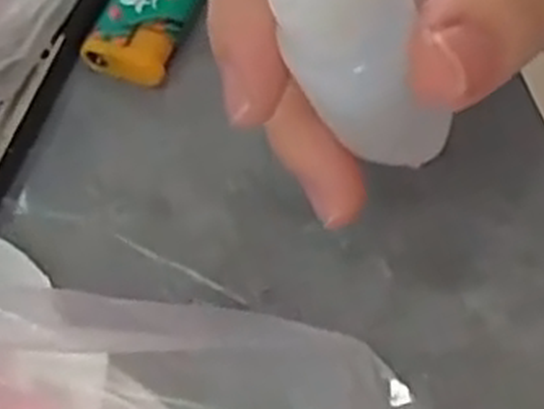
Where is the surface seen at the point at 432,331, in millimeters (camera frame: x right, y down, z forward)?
(37, 29, 227)

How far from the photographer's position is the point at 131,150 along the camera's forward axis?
25.0cm

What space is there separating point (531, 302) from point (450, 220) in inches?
1.04

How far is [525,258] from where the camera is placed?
23.6cm

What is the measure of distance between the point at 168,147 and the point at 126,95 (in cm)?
2.1

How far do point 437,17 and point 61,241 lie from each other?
11.4 cm

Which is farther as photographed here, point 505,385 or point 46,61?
point 46,61

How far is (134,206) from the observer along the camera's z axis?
24.2 cm

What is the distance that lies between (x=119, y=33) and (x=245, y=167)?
0.164 feet

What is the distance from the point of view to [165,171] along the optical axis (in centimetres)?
24.7

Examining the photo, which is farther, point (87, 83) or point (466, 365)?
point (87, 83)

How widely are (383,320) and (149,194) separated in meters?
0.07

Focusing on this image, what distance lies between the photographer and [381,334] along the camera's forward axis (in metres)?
0.23

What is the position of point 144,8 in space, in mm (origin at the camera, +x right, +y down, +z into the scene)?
(-34, -53, 259)

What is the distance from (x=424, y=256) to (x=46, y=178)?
0.10 metres

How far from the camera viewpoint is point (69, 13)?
0.26m

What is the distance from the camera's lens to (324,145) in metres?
0.19

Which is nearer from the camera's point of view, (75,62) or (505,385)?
(505,385)

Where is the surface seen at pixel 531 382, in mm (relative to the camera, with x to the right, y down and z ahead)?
(57, 39, 221)

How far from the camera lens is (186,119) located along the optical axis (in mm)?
254

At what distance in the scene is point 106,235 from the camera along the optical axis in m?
0.24
